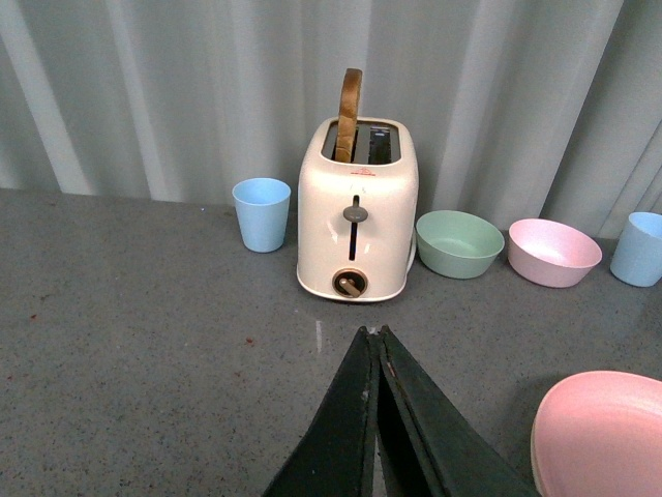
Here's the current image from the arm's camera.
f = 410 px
**Give the depth of the spot at pixel 600,434 relative to the camera. Report lengths in centimetres. No need to be exact.**
36 centimeters

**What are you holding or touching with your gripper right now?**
Nothing, the gripper looks empty.

**Verify: pixel 141,211 has smaller depth from the camera than pixel 294,45. (Y/N)**
N

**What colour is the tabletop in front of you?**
The tabletop is dark grey.

**I'm wondering how far the toaster at pixel 356,223 is from pixel 533,182. Report lengths in centimetres. No need to be exact.**
35 centimeters

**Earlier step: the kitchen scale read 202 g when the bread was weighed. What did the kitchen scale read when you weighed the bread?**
202 g

**Could you work out the distance between pixel 464,105 and the spot at pixel 600,434 in centimetres? No need to be exact.**
42 centimeters

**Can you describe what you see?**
A cream toaster with a slice of bread sticking out stands on a dark table among pastel cups and bowls, with a pale curtain behind and my black gripper in front.

